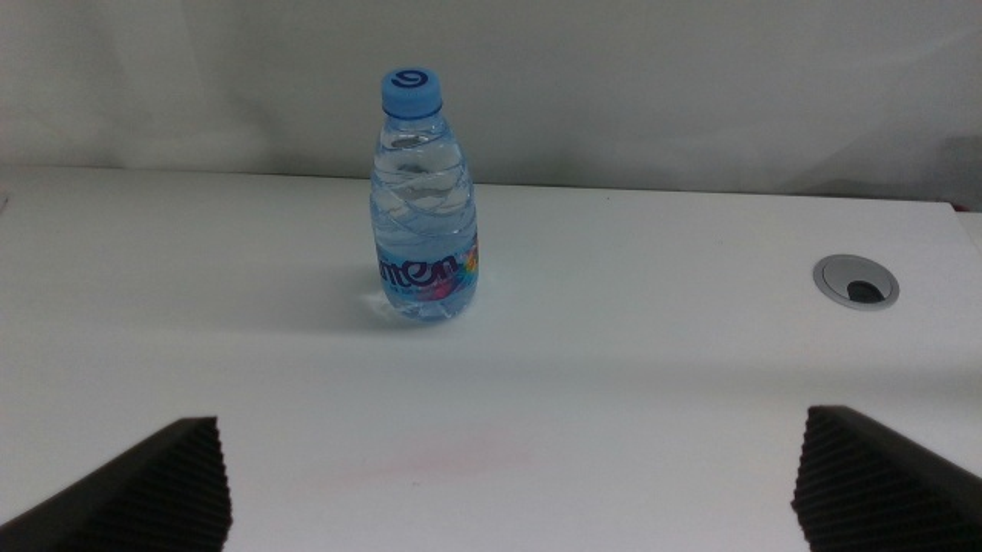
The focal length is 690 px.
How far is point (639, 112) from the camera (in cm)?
55.4
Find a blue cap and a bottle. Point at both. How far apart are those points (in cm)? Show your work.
Blue cap: at (410, 85), depth ~ 36.3 cm
Bottle: at (424, 213), depth ~ 40.6 cm
Difference in the image plane ~ 6.3 cm
Depth difference = 40.6 - 36.3 = 4.3 cm
Straight-line distance = sqrt(difference in the image plane**2 + depth difference**2) = sqrt(6.3**2 + 4.3**2) = 7.6 cm
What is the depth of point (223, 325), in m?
0.468
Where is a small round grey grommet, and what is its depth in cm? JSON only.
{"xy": [853, 281], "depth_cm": 48.5}
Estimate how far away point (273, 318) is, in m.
0.471
